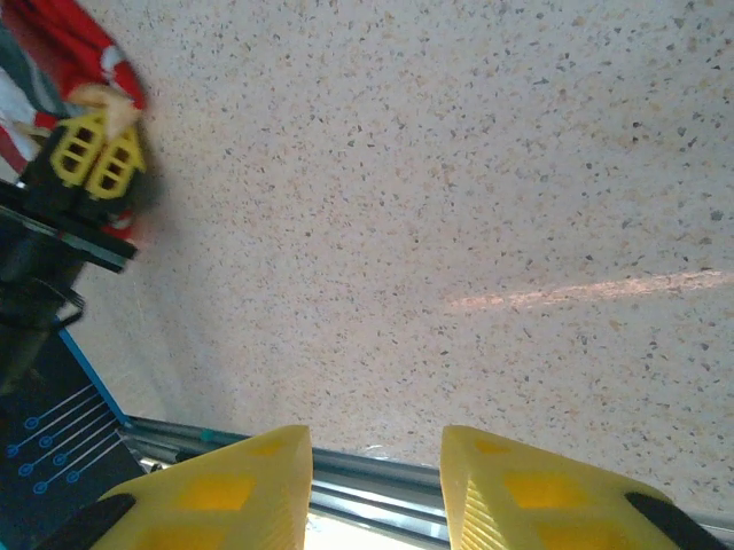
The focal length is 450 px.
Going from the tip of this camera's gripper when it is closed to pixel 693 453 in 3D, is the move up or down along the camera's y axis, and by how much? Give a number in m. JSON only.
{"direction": "down", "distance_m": 0.047}

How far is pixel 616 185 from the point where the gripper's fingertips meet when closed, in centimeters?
14.5

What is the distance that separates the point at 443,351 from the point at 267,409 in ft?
0.74

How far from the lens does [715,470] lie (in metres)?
0.21

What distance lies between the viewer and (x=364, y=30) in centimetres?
20.1

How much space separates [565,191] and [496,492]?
154 mm

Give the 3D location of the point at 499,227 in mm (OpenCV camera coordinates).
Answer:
(61, -24, 210)

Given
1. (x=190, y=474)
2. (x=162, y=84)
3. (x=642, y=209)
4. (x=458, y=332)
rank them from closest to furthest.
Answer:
(x=190, y=474) < (x=642, y=209) < (x=458, y=332) < (x=162, y=84)

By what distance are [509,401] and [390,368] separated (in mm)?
79

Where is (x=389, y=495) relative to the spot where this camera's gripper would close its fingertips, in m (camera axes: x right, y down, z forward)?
(0.016, 0.146, 0.281)

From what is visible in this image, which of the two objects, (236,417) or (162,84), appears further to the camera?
(236,417)

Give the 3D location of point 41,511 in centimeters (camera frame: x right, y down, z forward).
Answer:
(-50.0, 35.6, 68.1)

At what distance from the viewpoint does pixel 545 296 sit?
0.21m

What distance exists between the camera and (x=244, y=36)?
0.778 ft

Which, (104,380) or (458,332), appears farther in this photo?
(104,380)

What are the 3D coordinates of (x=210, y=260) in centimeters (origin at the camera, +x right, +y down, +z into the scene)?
(-12.6, -1.5, 35.7)

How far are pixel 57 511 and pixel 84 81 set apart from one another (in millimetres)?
702

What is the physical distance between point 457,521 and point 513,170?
0.15m

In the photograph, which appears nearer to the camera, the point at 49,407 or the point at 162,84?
the point at 162,84

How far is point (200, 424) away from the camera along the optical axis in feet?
1.77

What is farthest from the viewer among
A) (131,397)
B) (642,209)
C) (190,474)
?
(131,397)

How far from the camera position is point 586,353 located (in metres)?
0.22

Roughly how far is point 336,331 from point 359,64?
17.2 cm

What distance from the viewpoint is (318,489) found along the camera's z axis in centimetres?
44.5

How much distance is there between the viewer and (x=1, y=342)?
277mm

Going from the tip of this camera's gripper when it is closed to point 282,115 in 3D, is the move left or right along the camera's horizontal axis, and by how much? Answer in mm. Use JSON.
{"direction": "left", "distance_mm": 49}

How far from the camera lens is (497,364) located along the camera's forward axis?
0.25 metres
